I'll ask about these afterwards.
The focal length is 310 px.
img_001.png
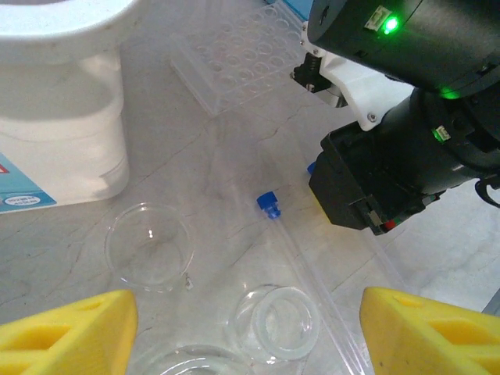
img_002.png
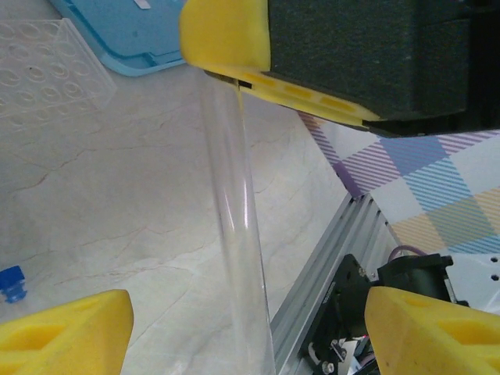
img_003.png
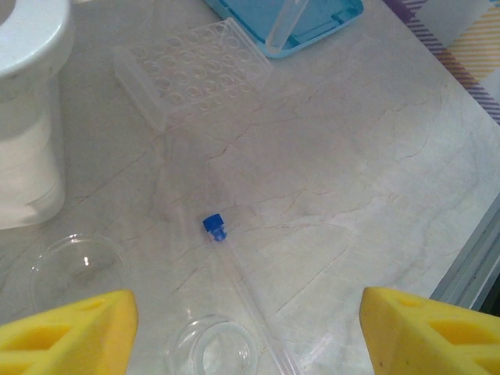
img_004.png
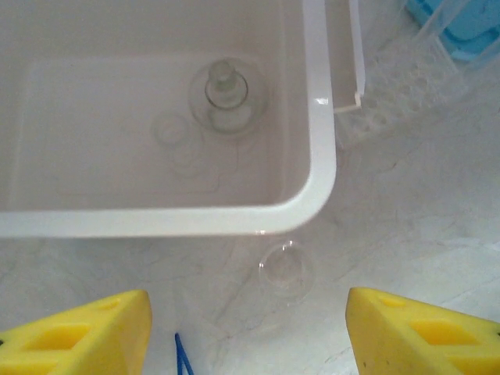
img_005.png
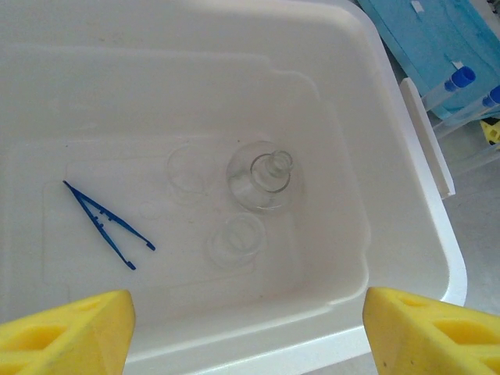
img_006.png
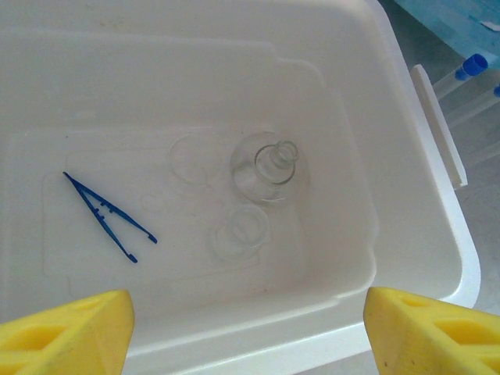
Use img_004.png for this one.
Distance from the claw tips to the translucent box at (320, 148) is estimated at 8.9 cm.
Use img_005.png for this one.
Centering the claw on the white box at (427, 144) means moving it 12.9 cm right and 0.6 cm up.
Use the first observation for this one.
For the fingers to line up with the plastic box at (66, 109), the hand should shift 7.2 cm left.
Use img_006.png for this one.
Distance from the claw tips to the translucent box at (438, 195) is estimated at 15.0 cm.
